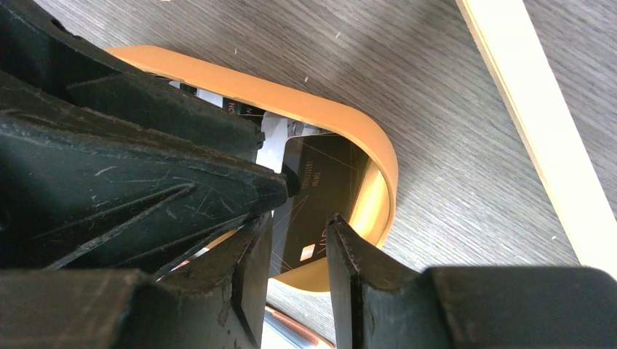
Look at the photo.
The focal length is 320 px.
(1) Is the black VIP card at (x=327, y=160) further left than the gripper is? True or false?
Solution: False.
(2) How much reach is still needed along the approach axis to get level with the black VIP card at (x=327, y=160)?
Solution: Roughly 27 millimeters.
